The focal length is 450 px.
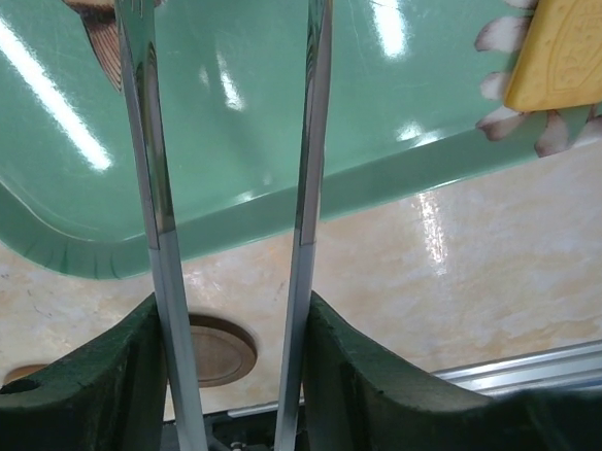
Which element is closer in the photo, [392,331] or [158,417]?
[158,417]

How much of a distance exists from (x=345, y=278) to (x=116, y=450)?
0.652 feet

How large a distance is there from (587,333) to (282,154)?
0.879 ft

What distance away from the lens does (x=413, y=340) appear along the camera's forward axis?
319mm

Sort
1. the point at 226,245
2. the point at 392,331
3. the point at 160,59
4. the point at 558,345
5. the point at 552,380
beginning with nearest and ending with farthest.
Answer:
the point at 160,59
the point at 226,245
the point at 392,331
the point at 558,345
the point at 552,380

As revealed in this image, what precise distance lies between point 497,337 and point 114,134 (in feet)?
0.932

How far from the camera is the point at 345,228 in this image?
0.233 metres

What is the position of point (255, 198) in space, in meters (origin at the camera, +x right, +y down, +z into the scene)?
(-0.022, -0.013, 0.208)

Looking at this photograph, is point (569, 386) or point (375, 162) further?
point (569, 386)

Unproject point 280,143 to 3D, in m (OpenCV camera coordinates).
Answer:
(-0.009, -0.034, 0.188)

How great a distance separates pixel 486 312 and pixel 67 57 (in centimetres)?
27.7

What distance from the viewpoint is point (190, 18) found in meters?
0.147

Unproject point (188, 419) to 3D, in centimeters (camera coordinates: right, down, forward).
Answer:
(-2.9, 5.1, 11.2)

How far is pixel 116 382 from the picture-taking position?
7.4 centimetres

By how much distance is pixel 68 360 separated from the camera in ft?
0.269

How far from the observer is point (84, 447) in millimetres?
58

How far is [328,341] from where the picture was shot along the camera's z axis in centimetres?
10.0

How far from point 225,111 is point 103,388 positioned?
0.128 m

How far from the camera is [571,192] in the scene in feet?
0.756

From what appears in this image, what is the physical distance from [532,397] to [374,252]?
0.700 feet

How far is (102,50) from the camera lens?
0.494ft

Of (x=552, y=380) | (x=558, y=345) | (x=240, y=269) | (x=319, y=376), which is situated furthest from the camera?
(x=552, y=380)

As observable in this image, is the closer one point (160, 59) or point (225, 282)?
point (160, 59)
